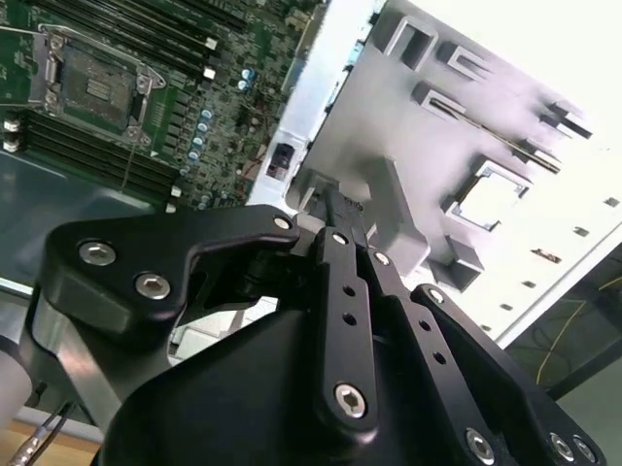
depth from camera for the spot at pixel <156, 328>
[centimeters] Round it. 7 centimeters
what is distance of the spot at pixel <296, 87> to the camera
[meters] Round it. 0.17 meters
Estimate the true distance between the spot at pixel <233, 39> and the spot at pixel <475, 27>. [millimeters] 192 millimeters
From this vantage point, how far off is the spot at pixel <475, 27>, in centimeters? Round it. 30 centimeters
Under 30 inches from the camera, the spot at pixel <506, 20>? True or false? True
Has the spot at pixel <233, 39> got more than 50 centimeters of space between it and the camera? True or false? False
